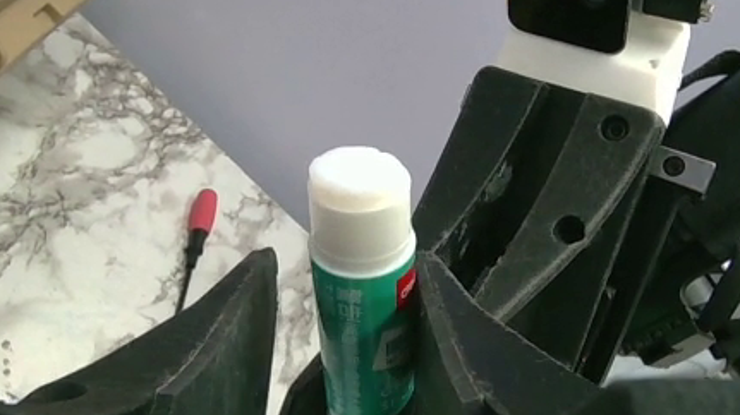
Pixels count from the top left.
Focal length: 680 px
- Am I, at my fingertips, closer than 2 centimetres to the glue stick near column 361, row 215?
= no
